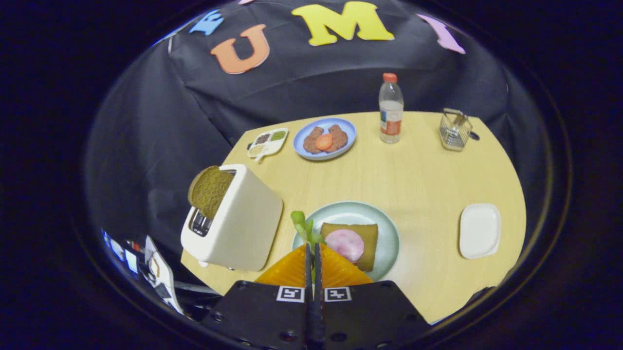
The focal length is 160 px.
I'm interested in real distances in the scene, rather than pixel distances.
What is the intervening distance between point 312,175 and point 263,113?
0.56m

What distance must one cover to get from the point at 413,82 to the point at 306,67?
470mm

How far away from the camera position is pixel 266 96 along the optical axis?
25.19 inches

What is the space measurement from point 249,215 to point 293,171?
0.23 metres

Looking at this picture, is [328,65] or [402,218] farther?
[328,65]

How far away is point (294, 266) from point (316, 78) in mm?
727

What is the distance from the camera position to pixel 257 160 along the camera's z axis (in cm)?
51.6

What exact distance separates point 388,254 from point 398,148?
1.081ft

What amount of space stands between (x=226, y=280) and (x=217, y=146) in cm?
82.5

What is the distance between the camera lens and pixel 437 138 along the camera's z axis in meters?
0.37

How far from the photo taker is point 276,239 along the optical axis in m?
0.33

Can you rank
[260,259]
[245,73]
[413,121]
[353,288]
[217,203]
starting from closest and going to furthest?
[353,288]
[217,203]
[260,259]
[413,121]
[245,73]

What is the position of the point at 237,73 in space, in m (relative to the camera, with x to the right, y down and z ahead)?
(-0.384, -0.586, 0.513)

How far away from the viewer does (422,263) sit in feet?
0.65

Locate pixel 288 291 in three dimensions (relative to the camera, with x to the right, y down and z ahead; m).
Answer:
(-0.014, 0.068, 0.059)

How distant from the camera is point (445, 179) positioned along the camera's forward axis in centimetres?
28.9

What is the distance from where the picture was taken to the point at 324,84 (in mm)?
571

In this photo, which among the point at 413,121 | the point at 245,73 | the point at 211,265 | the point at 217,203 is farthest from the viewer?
the point at 245,73

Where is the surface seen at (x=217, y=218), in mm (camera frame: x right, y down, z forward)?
(-154, 73, 202)

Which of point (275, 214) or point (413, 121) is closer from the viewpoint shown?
point (275, 214)

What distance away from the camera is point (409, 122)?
0.46 metres

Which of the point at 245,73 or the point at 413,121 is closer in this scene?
the point at 413,121

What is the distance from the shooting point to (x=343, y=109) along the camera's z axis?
66.0cm
